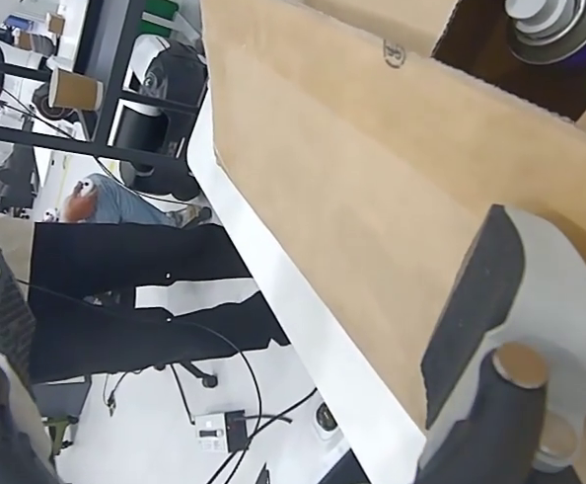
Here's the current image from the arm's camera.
The spray can at column 563, row 12 — depth? Measure in centimeters. Just the number.

17.5

Give the depth of the surface at column 563, row 269 relative to the camera. Measure in centimeters. Just the number.

8.7

Please identify which of the surface at column 172, row 243 and the surface at column 572, row 424 is nearest the camera.

surface at column 572, row 424

Which is the closer of the two, the surface at column 182, row 44 or the surface at column 44, row 333?

surface at column 44, row 333

Where along the depth axis is the surface at column 128, row 354, counting from the camera? Measure in centimeters. Just the number.

101.0

Find the distance between the surface at column 14, row 333 and the camera. Measure in centimeters. Just the number.

9.4

Let me check the distance from the surface at column 182, row 44 to the surface at column 563, row 269. Measure in centimeters. Just the number.

153.4

